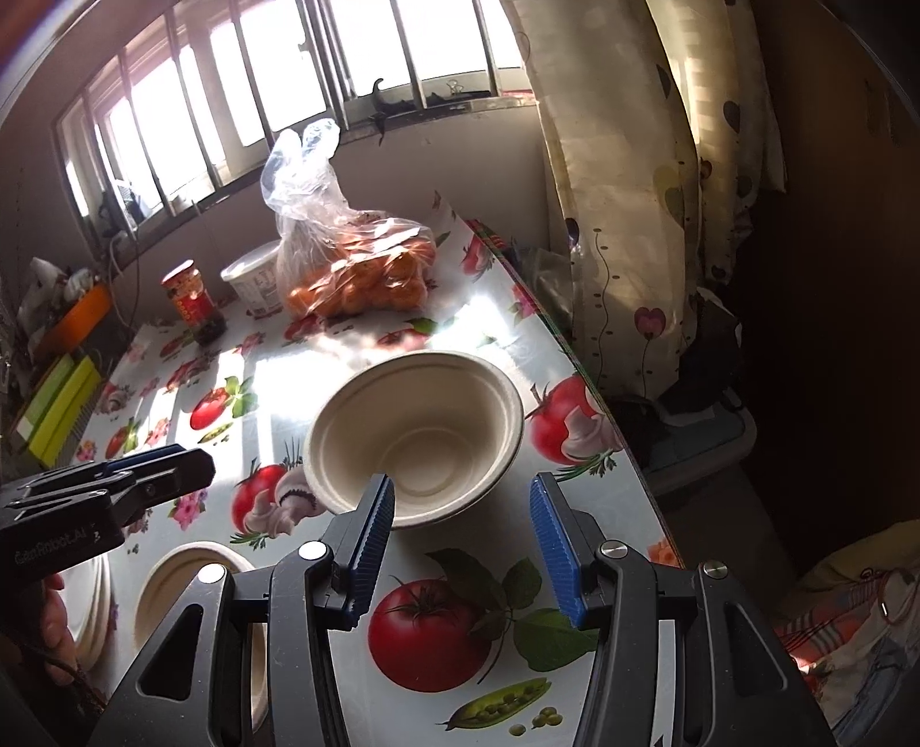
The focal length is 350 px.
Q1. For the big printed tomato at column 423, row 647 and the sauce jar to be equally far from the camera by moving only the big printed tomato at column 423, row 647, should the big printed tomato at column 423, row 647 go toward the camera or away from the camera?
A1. Away from the camera

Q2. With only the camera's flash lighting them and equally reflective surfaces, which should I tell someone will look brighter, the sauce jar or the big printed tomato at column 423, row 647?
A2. The big printed tomato

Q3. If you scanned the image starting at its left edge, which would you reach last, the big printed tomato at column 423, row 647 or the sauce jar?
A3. The big printed tomato

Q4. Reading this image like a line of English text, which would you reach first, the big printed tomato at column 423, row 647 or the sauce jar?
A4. The sauce jar

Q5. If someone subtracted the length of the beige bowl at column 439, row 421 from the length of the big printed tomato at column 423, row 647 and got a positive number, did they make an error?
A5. Yes

